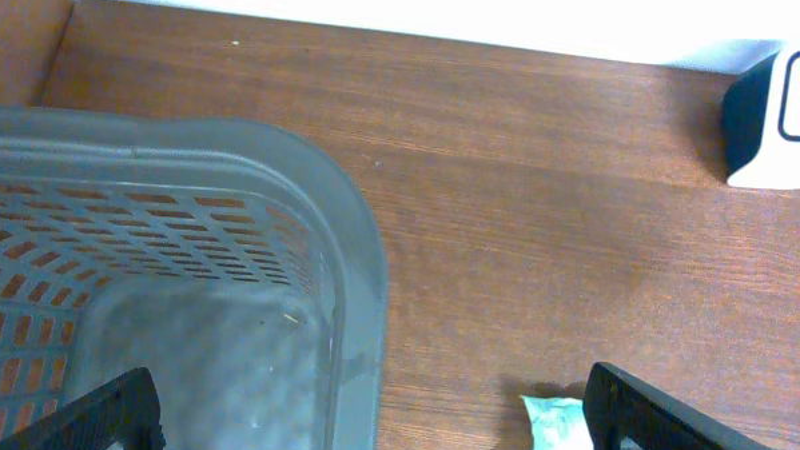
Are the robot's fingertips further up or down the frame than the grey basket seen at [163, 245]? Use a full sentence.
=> In the frame, the robot's fingertips appear further down.
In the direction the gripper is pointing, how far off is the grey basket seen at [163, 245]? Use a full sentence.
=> Projected onto the approach axis, the distance from the fingertips to the grey basket seen at [163, 245] comes to 20.6 centimetres.
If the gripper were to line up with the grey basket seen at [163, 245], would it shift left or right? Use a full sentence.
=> From the hand's current position, the grey basket seen at [163, 245] is to the left.
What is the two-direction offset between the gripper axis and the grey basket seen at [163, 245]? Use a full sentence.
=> The alignment correction needed for the grey basket seen at [163, 245] in the gripper's own frame is 15.2 centimetres to the left and 7.0 centimetres down.
